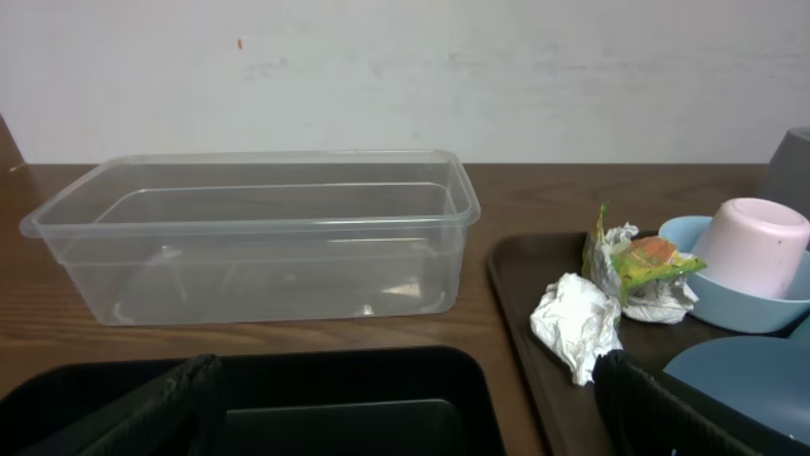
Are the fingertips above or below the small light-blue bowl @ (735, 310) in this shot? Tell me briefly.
The fingertips appear below the small light-blue bowl @ (735, 310) in the shot.
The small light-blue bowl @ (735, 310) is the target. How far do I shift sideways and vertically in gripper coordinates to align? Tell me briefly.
Go 24.4 cm to the right and 11.5 cm down.
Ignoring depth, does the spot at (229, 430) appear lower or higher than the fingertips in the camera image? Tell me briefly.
In the camera image, the spot at (229, 430) appears lower than the fingertips.
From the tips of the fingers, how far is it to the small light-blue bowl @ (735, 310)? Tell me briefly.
My estimate: 32.0 cm.
